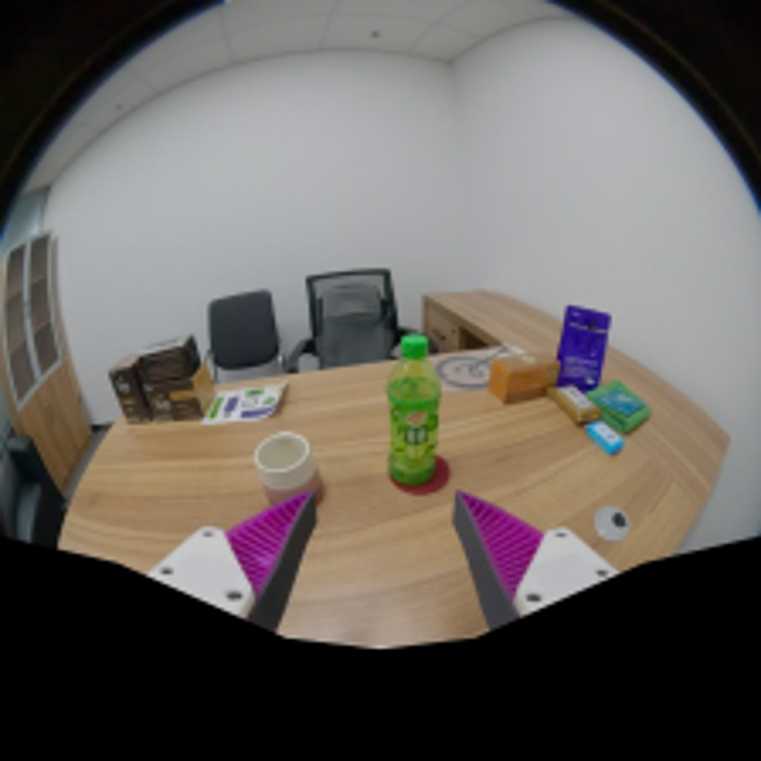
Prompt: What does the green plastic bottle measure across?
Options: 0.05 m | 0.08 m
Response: 0.05 m

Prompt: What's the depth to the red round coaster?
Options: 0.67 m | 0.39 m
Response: 0.39 m

